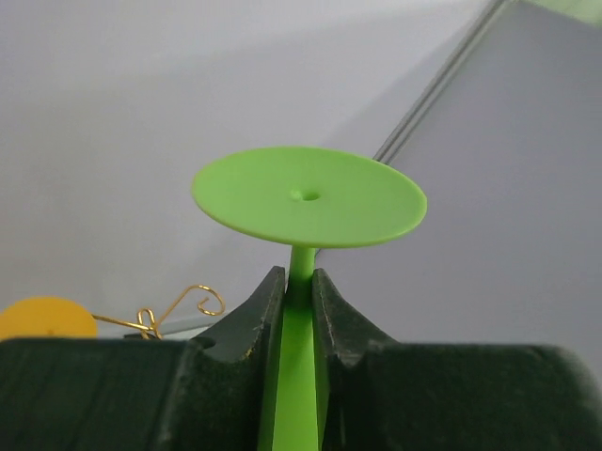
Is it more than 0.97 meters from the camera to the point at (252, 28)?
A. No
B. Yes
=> A.
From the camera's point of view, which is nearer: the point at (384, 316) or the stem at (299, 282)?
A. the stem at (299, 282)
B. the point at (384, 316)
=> A.
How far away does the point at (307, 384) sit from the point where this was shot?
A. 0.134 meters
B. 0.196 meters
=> A.
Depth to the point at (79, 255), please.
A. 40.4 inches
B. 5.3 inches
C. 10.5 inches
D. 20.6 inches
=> D.
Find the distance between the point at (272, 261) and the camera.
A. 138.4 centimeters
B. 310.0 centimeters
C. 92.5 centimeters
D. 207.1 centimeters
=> C.
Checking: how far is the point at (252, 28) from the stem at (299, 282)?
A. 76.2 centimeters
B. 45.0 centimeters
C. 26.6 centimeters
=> B.
